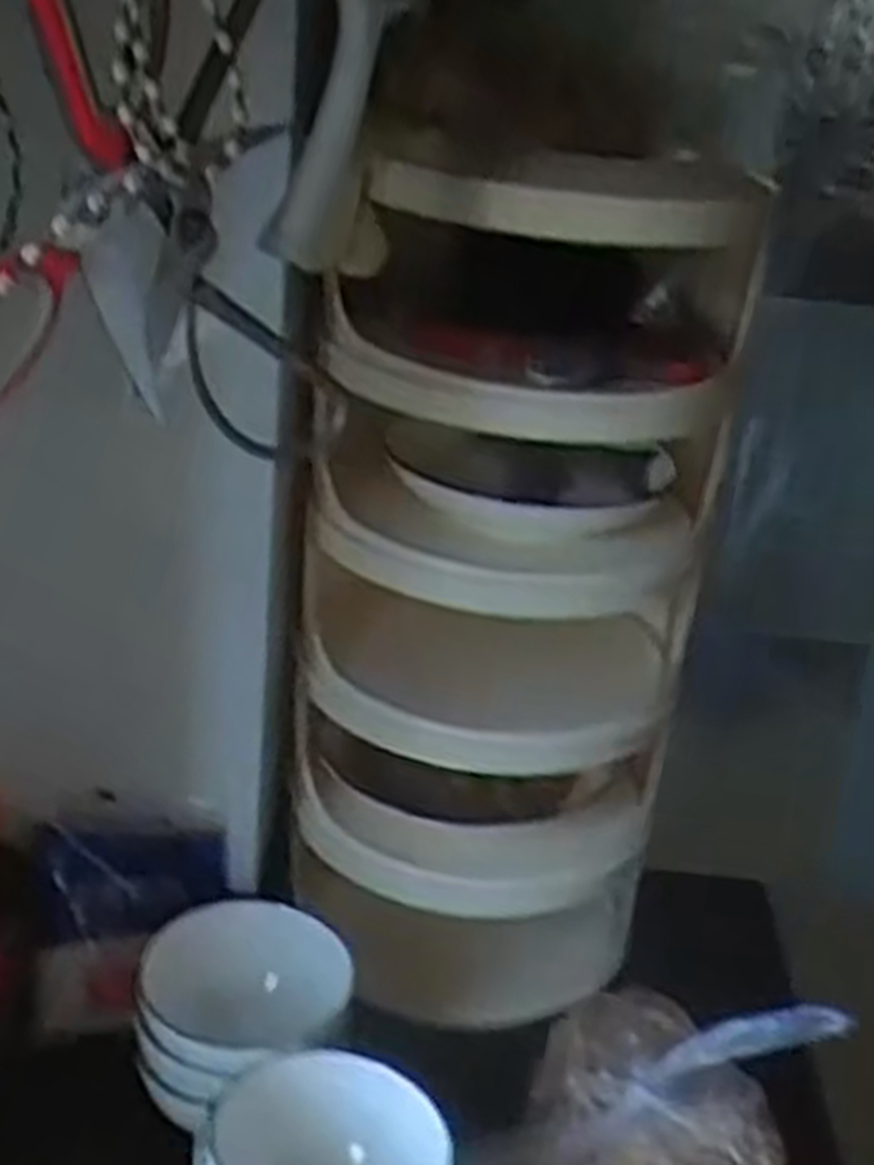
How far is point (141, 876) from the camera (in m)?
0.780
